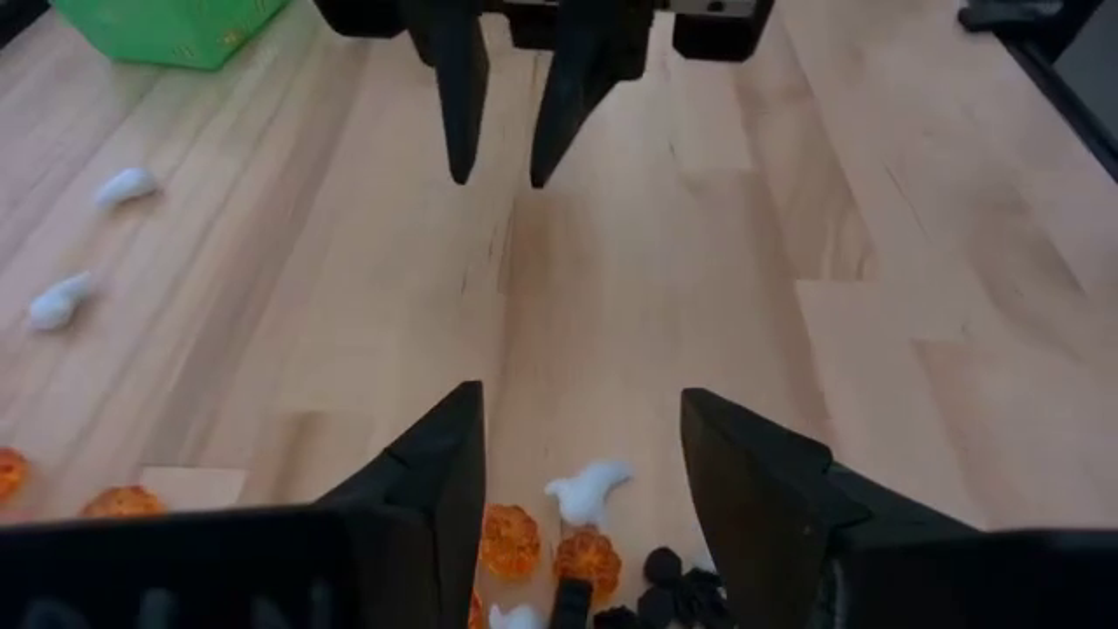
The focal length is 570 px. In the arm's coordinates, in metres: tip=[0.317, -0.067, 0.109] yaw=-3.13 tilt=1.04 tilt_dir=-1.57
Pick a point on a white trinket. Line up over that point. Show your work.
White trinket: at (586, 495)
Where the gripper would land: (592, 571)
Offset right in the picture ≈ -0.002 m
Offset up in the picture ≈ 0.026 m
Picture right, in the arm's axes = (cos(yaw), sin(yaw)) = (cos(-3.13), sin(-3.13)) = (-1.000, -0.012)
Picture up, in the arm's axes = (-sin(yaw), cos(yaw)) = (0.012, -1.000)
Move = offset right × picture right + offset up × picture up = -0.002 × (-1.000, -0.012) + 0.026 × (0.012, -1.000) = (0.002, -0.026) m
Goal = tip + move = (0.317, -0.067) + (0.002, -0.026) = (0.319, -0.093) m
Distance to move = √(0.002² + (-0.026)²) = 0.026 m
Already lined up (within 0.02 m)? 0.026 ≥ 0.02, so no
